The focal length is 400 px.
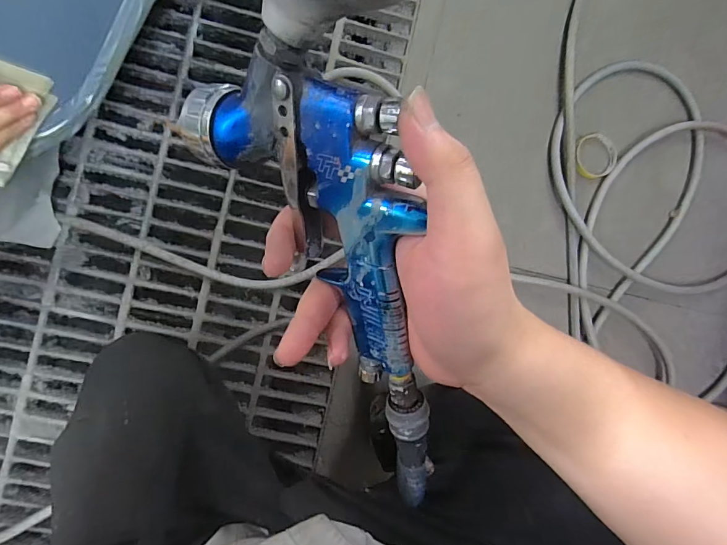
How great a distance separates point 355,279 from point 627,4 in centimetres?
86.1

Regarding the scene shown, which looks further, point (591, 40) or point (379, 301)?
point (591, 40)

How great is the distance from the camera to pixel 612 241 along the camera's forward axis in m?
0.883

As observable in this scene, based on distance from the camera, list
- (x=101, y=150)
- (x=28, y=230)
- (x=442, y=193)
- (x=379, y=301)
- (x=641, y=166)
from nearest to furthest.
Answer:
(x=442, y=193), (x=379, y=301), (x=28, y=230), (x=101, y=150), (x=641, y=166)

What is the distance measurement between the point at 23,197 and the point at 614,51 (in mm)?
1025

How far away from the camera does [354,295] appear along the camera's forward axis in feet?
0.729

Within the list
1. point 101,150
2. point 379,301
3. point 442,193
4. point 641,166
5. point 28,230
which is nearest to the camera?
point 442,193

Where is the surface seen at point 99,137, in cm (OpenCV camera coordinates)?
(-47.6, -24.3, 72.9)

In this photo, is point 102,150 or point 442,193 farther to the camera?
point 102,150

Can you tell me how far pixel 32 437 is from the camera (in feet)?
2.433

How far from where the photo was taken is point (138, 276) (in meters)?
0.752

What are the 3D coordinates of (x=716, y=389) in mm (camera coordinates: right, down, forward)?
(819, 272, 939)

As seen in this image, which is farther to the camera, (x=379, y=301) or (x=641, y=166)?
(x=641, y=166)

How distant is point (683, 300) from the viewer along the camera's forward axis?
0.880 m

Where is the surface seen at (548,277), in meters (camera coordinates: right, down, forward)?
(0.380, 0.011, 0.833)

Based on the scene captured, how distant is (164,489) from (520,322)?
0.416m

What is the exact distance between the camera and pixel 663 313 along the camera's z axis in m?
0.878

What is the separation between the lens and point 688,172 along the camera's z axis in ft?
2.769

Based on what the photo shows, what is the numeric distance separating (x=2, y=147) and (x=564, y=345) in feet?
1.850

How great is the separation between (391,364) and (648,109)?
87.6 cm

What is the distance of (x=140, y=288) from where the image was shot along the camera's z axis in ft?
2.480

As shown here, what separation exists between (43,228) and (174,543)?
586 millimetres

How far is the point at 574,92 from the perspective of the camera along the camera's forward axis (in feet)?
2.533
